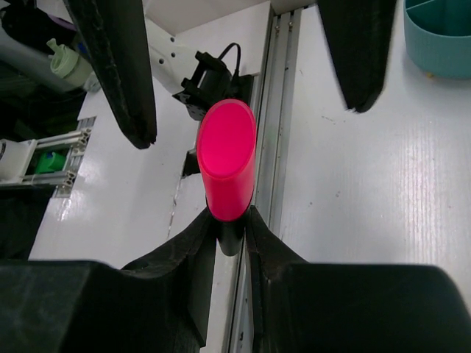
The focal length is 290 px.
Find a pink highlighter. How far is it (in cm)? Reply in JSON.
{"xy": [226, 143], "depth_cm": 7.3}
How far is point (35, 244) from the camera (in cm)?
72.1
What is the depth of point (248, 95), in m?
0.555
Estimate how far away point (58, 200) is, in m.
0.745
